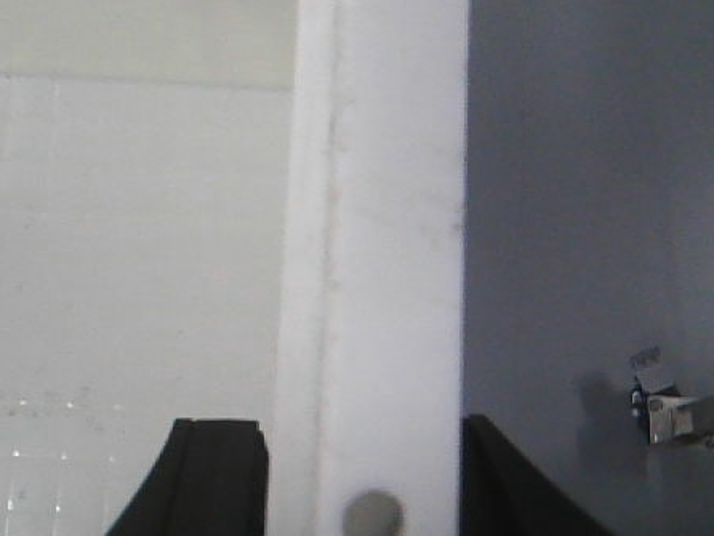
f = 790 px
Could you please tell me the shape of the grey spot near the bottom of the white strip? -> Round
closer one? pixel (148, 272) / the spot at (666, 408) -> pixel (148, 272)
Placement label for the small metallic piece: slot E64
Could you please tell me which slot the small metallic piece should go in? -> Slot E64
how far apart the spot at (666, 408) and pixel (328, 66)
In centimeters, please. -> 120 centimetres
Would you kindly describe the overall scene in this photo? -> A pale white strip runs from top to bottom through the middle of the view, with a light, whitish surface on the left and a plain dark grey-blue area on the right. Two black gripper fingers reach in from the bottom edge, and a small metallic-looking piece sits at the right side. The picture is somewhat blurry.
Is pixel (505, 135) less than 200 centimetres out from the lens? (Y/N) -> Y
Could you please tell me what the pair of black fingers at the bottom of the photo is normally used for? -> They are normally used for gripping and holding objects.
